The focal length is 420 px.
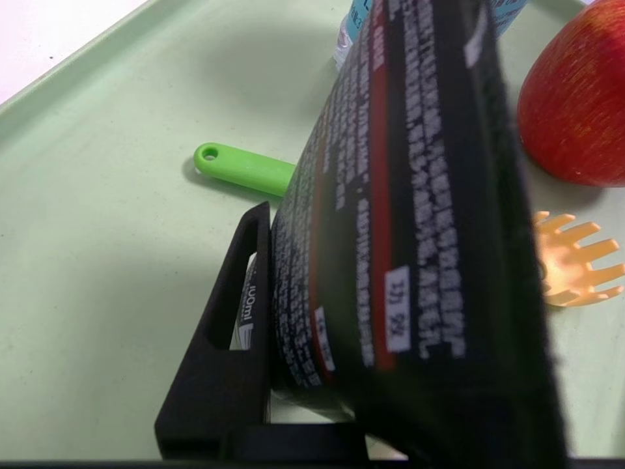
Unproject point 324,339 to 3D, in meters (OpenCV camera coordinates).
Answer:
(0.002, 0.016, 0.064)

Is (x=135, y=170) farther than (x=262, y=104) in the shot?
No

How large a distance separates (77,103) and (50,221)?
0.178ft

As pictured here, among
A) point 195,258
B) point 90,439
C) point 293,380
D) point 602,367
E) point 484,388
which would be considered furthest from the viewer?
point 602,367

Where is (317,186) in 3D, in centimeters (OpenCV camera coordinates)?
(0.1, -0.8, 7.4)

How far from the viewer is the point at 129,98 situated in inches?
6.92

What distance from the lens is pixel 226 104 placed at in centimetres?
18.6

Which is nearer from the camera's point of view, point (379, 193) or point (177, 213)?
point (379, 193)

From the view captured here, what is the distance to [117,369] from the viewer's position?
0.436 feet

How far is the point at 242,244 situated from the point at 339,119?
0.158ft

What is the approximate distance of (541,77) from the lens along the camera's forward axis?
188 millimetres

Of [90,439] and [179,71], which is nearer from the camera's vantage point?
[90,439]

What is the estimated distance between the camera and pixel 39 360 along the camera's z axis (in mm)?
128

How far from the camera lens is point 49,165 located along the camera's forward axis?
15.5 centimetres

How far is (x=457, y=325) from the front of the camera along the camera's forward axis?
4.4 centimetres

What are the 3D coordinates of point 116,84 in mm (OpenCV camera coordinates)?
(-85, -65, 177)

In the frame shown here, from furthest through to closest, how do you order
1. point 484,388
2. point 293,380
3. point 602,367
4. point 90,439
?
point 602,367, point 90,439, point 293,380, point 484,388

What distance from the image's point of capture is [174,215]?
15.9cm

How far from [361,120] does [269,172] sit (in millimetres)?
103

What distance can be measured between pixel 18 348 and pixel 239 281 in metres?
0.087

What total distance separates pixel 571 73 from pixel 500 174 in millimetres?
164

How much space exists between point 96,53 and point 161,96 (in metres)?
0.032

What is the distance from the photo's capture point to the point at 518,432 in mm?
42
